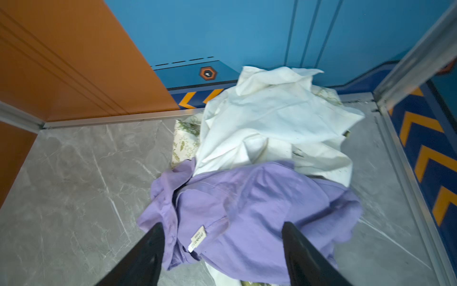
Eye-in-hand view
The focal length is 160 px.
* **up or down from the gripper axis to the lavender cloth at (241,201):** Down
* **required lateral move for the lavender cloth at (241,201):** Right
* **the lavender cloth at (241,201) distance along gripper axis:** 107 mm
